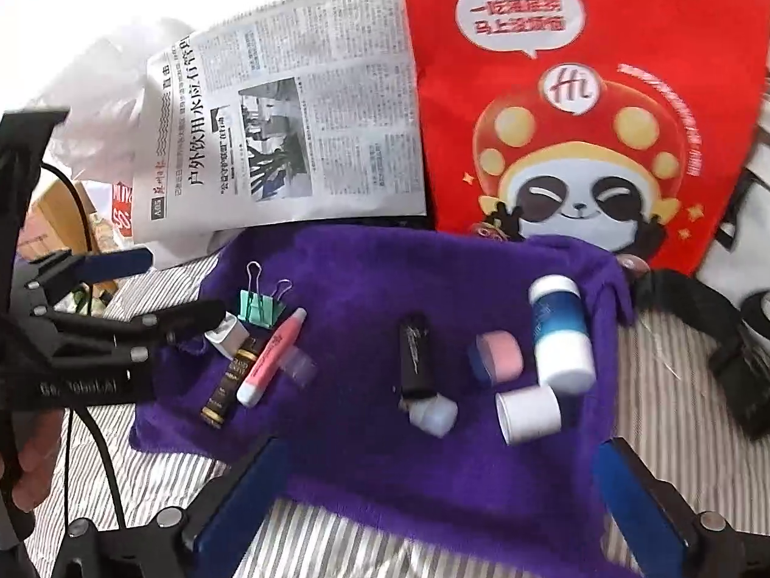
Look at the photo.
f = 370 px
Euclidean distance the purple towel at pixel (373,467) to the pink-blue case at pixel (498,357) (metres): 0.10
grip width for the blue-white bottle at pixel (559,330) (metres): 0.03
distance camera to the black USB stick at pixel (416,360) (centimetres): 23
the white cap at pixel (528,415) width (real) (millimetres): 34
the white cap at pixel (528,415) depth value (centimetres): 20
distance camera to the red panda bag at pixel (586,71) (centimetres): 17
